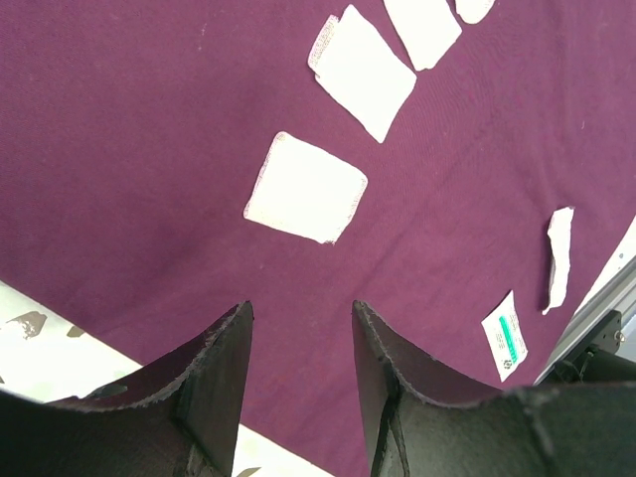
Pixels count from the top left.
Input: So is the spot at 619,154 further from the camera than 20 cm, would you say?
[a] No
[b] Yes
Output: b
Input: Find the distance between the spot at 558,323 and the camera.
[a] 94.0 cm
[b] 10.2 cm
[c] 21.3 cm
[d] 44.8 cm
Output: d
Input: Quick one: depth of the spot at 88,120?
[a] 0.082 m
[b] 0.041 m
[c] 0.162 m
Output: c
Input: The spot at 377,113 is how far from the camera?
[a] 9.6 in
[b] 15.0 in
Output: a
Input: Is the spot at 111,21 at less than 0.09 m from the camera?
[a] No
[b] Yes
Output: a
